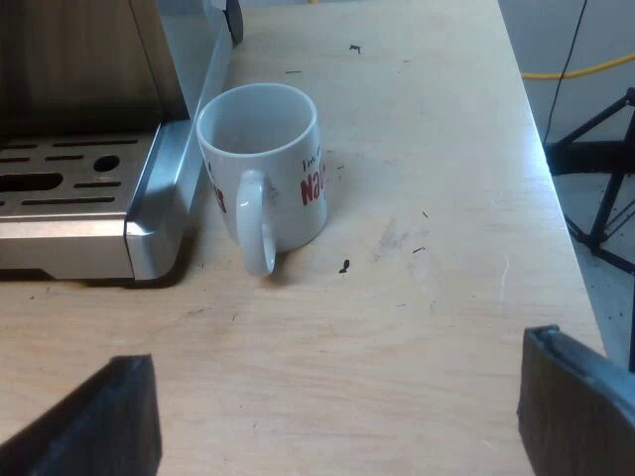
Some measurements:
- camera-to-pixel (x=303, y=82) distance: 60.6 cm
- pixel (x=490, y=205) depth value: 47.3 cm
- the white mug @ (x=266, y=171) distance from pixel (x=252, y=63): 28.5 cm
- which nearer pixel (x=323, y=77) or the white mug @ (x=266, y=171): the white mug @ (x=266, y=171)
- estimated depth of pixel (x=252, y=63): 63.5 cm
- estimated depth of pixel (x=383, y=446): 34.9 cm
- sensor-to-pixel (x=519, y=241) distance: 44.7 cm
